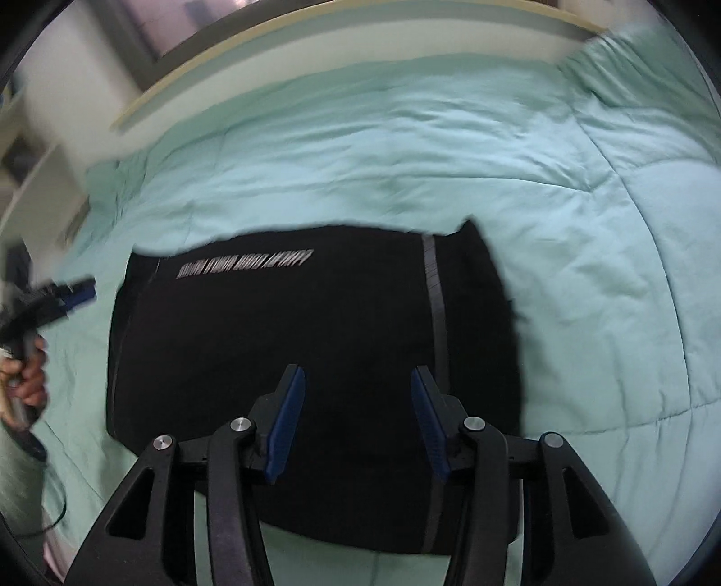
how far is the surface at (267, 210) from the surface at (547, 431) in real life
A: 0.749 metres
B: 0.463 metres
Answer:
B: 0.463 metres
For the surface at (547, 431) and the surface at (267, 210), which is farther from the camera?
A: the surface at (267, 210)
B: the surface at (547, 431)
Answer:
A: the surface at (267, 210)
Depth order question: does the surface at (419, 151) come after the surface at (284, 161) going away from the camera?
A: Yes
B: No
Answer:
B: No
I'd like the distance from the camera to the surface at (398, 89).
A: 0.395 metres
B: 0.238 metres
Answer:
A: 0.395 metres
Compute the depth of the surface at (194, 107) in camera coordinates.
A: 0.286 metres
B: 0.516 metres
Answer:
B: 0.516 metres
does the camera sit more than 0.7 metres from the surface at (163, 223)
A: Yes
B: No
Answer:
B: No
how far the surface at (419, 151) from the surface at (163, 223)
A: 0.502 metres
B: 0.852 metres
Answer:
A: 0.502 metres
